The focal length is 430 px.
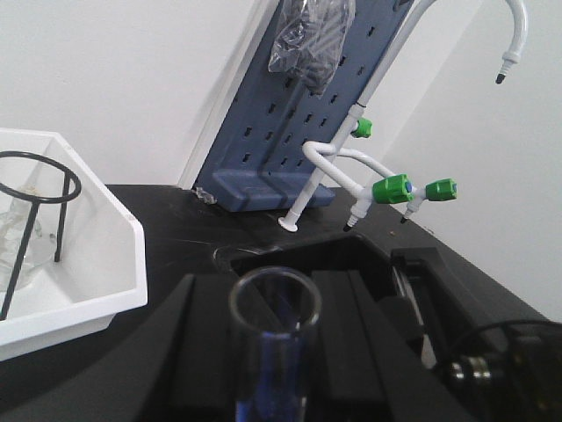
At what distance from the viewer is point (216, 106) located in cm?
75.4

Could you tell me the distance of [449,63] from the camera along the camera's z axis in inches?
51.46

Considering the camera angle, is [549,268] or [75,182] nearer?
[75,182]

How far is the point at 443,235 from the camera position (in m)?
1.329

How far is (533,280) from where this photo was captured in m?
1.171

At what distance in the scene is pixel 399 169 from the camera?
143.4 cm

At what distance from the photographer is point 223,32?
2.220ft

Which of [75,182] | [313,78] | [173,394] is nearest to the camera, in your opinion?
[173,394]

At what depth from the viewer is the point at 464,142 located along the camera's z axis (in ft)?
4.209

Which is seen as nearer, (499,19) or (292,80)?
(292,80)

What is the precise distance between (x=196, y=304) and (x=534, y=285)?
1.311m

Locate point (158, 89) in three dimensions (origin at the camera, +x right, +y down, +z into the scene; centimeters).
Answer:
(-16.9, -15.6, 65.5)

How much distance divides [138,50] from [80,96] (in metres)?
0.099

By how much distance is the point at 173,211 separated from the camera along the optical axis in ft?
2.361

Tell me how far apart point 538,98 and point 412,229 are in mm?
486

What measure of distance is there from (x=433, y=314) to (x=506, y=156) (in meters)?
1.091

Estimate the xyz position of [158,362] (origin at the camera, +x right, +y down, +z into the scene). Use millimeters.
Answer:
(-20, 30, 78)

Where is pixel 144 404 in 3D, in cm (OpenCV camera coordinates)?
(-1.9, 3.2, 6.6)

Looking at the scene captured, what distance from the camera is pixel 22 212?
0.393 meters

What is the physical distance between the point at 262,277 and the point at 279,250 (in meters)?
0.685

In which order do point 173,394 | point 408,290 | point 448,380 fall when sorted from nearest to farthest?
point 173,394, point 448,380, point 408,290

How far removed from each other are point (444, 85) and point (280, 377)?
138.4 cm
